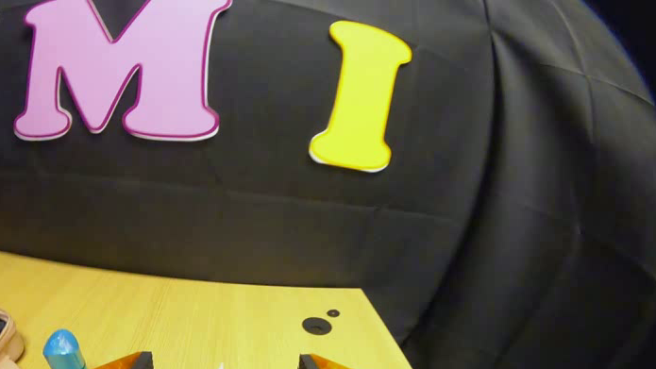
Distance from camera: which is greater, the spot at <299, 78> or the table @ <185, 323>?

the spot at <299, 78>

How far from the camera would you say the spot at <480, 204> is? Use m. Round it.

about 0.68 m

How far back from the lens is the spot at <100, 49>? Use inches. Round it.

about 14 in

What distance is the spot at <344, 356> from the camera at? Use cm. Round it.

about 40 cm

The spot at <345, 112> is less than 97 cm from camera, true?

yes

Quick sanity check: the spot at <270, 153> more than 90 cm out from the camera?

no

